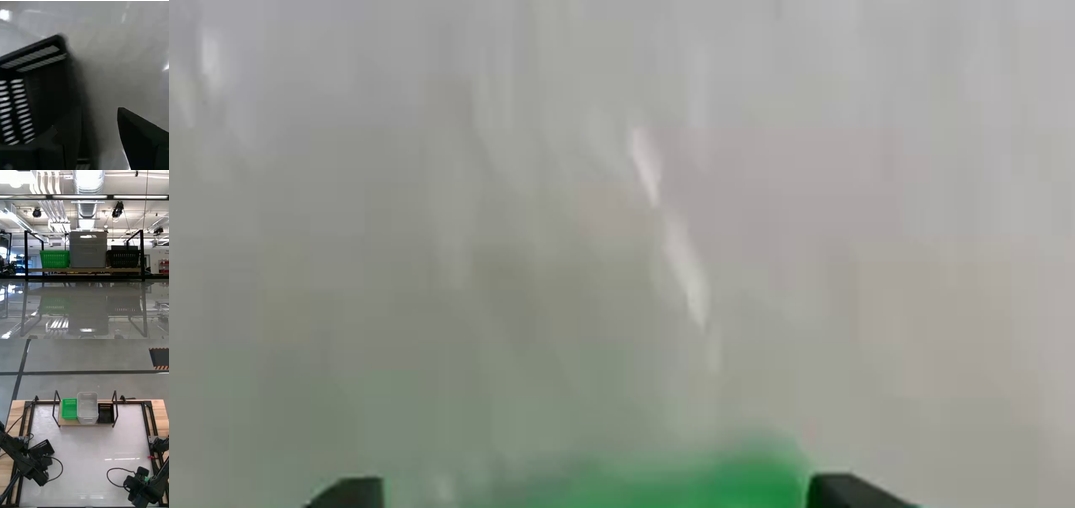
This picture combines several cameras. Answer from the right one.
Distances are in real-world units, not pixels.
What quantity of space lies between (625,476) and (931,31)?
93 millimetres

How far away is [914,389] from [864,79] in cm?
5.6

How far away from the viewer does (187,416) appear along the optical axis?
173mm

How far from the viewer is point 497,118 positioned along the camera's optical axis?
0.595 ft

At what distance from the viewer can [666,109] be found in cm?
18.8

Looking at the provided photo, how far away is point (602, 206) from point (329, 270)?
1.82 inches

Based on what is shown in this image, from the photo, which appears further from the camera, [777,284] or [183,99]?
[777,284]

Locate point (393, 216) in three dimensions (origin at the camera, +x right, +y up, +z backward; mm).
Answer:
(-37, 6, -178)

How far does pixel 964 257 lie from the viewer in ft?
0.666

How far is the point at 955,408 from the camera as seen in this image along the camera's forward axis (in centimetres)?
20.5

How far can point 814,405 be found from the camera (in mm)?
198

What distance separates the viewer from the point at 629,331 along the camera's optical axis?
0.621 ft

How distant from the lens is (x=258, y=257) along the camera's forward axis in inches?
6.84

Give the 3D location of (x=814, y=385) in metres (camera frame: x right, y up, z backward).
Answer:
(0.034, -0.024, -0.198)

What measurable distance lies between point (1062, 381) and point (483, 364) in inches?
4.24

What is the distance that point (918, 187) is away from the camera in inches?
7.86

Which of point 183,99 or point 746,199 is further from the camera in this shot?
point 746,199

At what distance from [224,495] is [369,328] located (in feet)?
0.121

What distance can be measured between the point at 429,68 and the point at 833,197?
0.072m

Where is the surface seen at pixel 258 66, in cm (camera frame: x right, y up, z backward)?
(-5.7, 2.9, -17.2)
